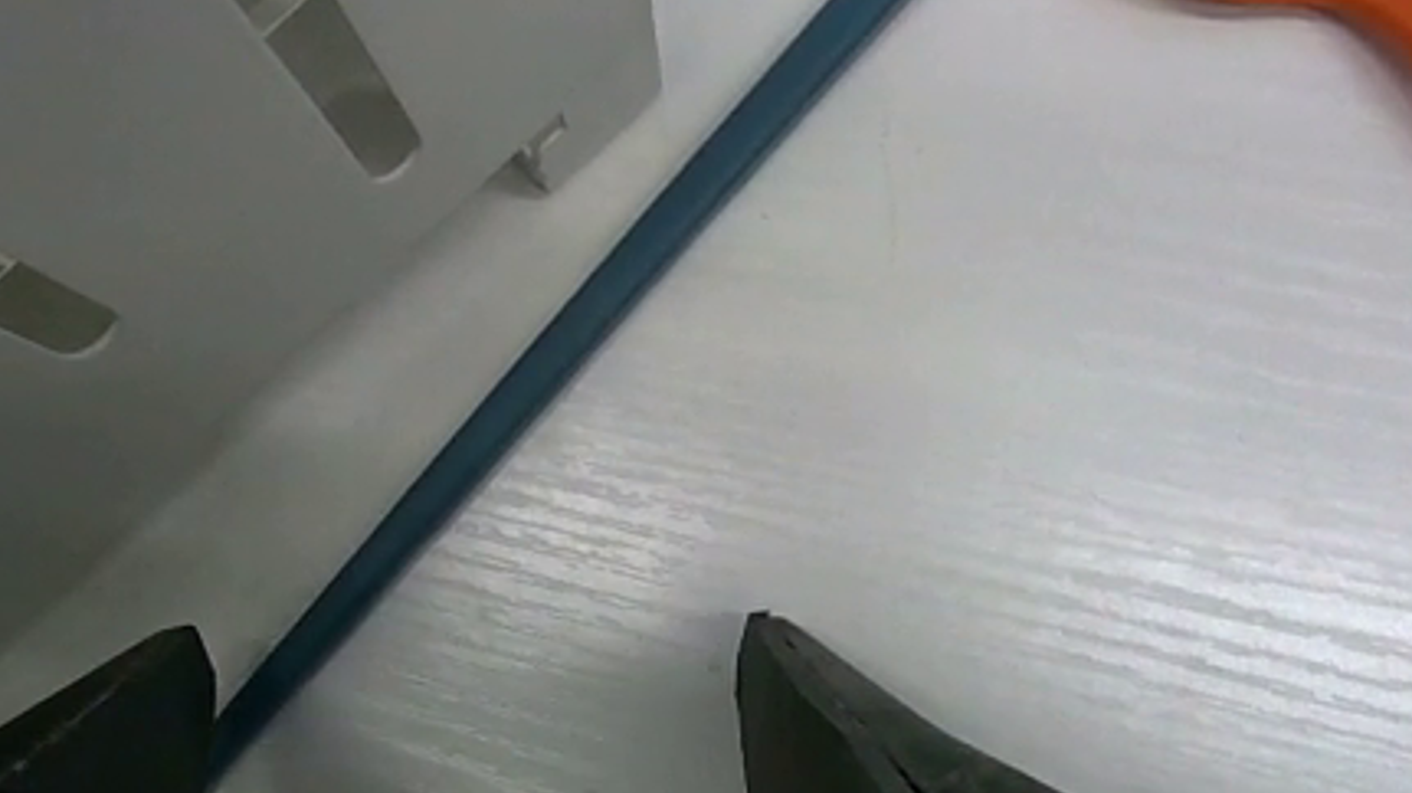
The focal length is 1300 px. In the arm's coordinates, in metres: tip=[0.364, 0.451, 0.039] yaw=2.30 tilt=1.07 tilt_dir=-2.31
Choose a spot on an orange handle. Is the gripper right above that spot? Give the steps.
Orange handle: pixel (1403, 4)
Where the gripper would land: (486, 662)
Error right in the picture ≈ 0.107 m
Error up in the picture ≈ 0.070 m
Picture right, in the arm's axes = (cos(yaw), sin(yaw)) = (cos(2.30), sin(2.30)) = (-0.666, 0.746)
Picture up, in the arm's axes = (-sin(yaw), cos(yaw)) = (-0.746, -0.666)
Move = error right × picture right + error up × picture up = 0.107 × (-0.666, 0.746) + 0.070 × (-0.746, -0.666) = (-0.123, 0.033) m
Target = tip + move = (0.364, 0.451) + (-0.123, 0.033) = (0.241, 0.484) m
Length of the move = √((-0.123)² + 0.033²) = 0.127 m
Lined up (within 0.02 m)? 0.127 ≥ 0.02, so no
